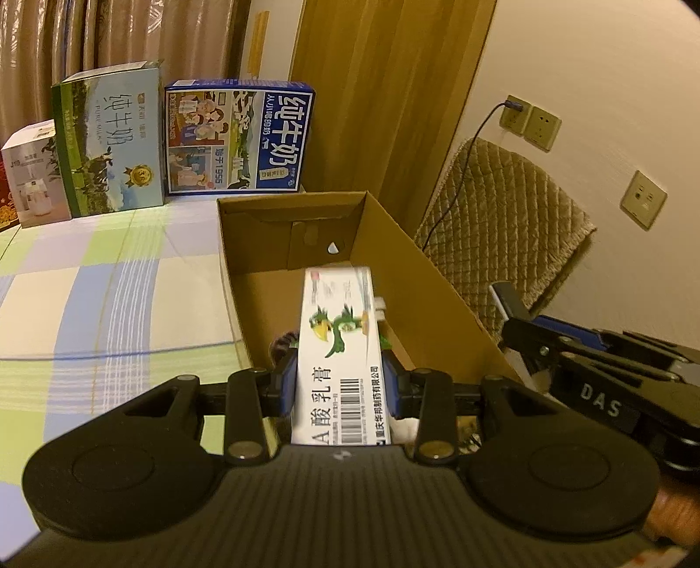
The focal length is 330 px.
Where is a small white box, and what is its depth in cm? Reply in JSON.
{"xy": [339, 401], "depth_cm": 12.8}
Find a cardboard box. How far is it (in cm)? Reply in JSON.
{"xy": [273, 237], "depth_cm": 44.3}
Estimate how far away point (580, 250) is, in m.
0.572
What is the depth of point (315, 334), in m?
0.152
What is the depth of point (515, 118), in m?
0.657
